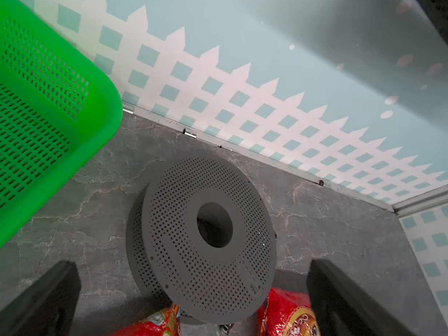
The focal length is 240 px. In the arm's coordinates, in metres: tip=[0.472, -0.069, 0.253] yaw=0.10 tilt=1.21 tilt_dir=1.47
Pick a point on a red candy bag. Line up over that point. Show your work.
Red candy bag: at (289, 329)
Spot straight below the gripper: (87, 325)
Gap right in the image ≈ 0.239 m
Gap up in the image ≈ -0.001 m
Image right, in the arm's axes = (cos(yaw), sin(yaw)) = (cos(0.10), sin(0.10)) = (0.995, 0.100)
Image up, in the arm's axes = (-sin(yaw), cos(yaw)) = (-0.100, 0.995)
Move = gap right × image right + gap up × image up = 0.239 × (0.995, 0.100) + (-0.001) × (-0.100, 0.995) = (0.238, 0.023) m
New position = tip + move = (0.472, -0.069) + (0.238, 0.023) = (0.710, -0.046) m
Distance to move = √(0.238² + 0.023²) = 0.239 m
Lined up before the move (within 0.02 m)? 0.239 ≥ 0.02, so no
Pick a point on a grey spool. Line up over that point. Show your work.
Grey spool: at (206, 222)
Spot straight below the gripper: (87, 325)
Gap right in the image ≈ 0.134 m
Gap up in the image ≈ 0.118 m
Image right, in the arm's axes = (cos(yaw), sin(yaw)) = (cos(0.10), sin(0.10)) = (0.995, 0.100)
Image up, in the arm's axes = (-sin(yaw), cos(yaw)) = (-0.100, 0.995)
Move = gap right × image right + gap up × image up = 0.134 × (0.995, 0.100) + 0.118 × (-0.100, 0.995) = (0.122, 0.131) m
New position = tip + move = (0.472, -0.069) + (0.122, 0.131) = (0.594, 0.062) m
Distance to move = √(0.122² + 0.131²) = 0.179 m
Lined up before the move (within 0.02 m)? 0.179 ≥ 0.02, so no
